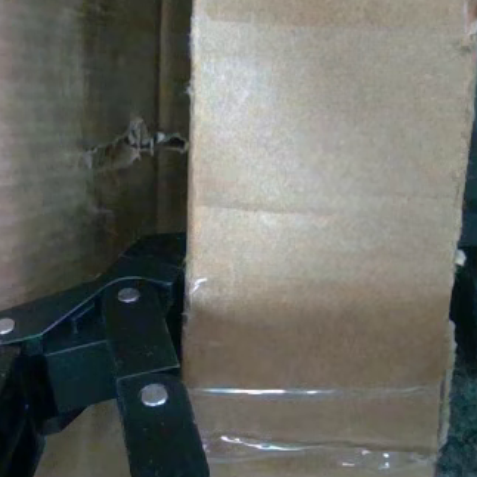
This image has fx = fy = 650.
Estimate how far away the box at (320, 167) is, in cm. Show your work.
Actual span ≈ 5.2 cm
Opposite edges: (189, 163), (465, 172)
Span in pixels = √((465 - 189)² + (172 - 163)²) = 276 px
Distance from the camera = focal length · actual span / span in pixels = 650 · 5.2 / 276 = 12.2 cm
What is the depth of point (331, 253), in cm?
12.3
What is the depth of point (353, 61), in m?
0.117
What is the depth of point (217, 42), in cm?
11.7
